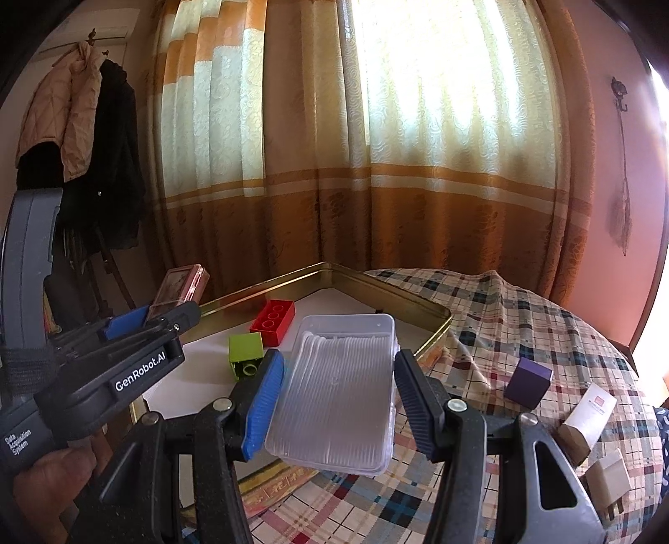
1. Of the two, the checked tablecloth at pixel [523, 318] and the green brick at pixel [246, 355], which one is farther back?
checked tablecloth
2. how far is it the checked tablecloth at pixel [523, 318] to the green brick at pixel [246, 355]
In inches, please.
13.7
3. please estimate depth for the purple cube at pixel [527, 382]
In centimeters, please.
16.9
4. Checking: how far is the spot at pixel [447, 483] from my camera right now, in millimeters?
44
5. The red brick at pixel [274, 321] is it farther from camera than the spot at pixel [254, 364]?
Yes
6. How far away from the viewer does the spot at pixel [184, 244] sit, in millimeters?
1195
